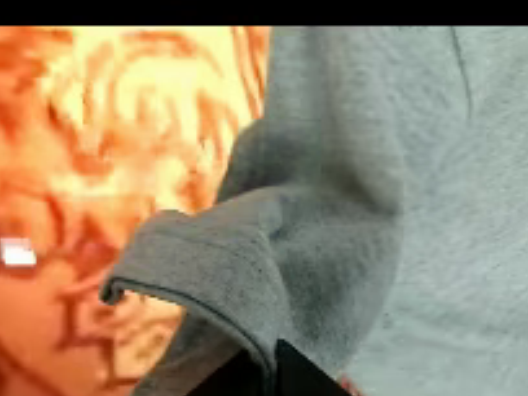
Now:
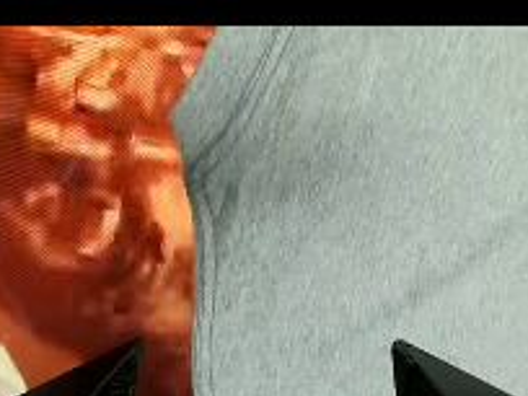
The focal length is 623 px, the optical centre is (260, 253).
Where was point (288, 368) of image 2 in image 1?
out of view
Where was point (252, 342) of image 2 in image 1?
out of view
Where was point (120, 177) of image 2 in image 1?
out of view
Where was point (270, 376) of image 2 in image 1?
out of view
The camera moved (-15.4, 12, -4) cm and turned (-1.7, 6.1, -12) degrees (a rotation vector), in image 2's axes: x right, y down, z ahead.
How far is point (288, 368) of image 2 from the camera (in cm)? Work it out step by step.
Same point in image 1: out of view, so can't triangulate
Depth by eye ≈ 33.7 cm
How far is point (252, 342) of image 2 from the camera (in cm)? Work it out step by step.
Same point in image 1: out of view, so can't triangulate
Depth by eye ≈ 32.2 cm
